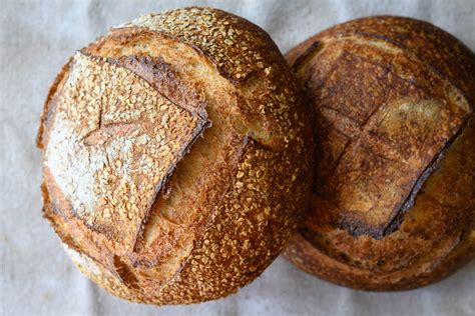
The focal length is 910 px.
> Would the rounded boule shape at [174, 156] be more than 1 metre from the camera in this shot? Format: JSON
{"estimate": false}
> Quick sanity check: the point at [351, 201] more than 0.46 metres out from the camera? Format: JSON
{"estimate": true}
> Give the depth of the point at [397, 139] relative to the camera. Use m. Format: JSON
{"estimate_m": 0.714}
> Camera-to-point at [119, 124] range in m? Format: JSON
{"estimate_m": 0.676}
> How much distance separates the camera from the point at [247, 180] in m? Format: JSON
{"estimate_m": 0.667}
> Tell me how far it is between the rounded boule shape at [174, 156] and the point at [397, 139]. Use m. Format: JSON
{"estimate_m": 0.181}
